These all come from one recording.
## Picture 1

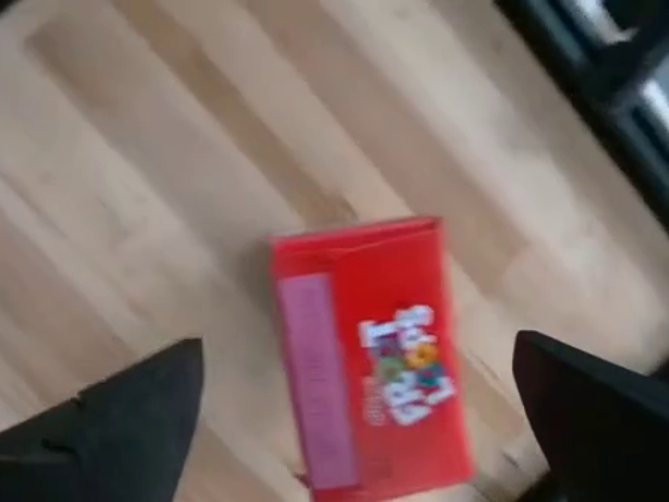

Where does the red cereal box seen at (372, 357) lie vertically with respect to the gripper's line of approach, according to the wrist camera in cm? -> down: 0.7
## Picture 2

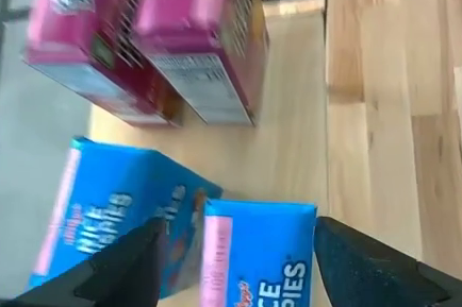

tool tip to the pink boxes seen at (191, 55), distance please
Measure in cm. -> 9.4
